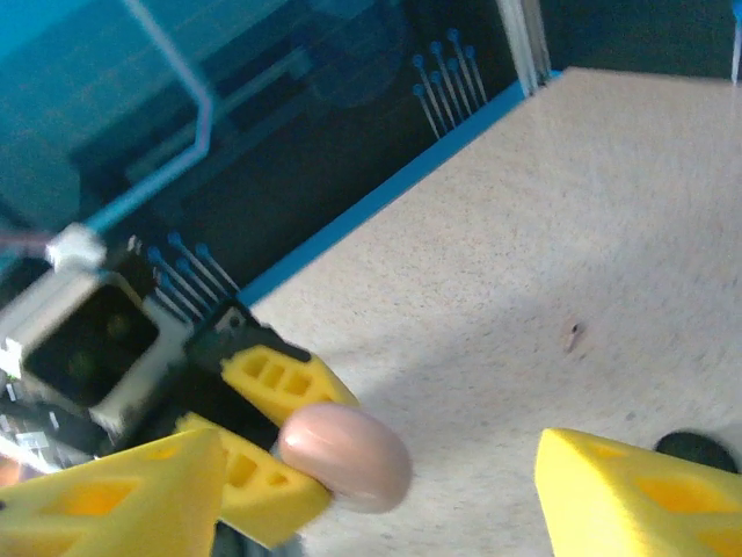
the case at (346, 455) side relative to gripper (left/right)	left
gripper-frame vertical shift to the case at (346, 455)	down: 42 mm
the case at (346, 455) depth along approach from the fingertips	38 mm
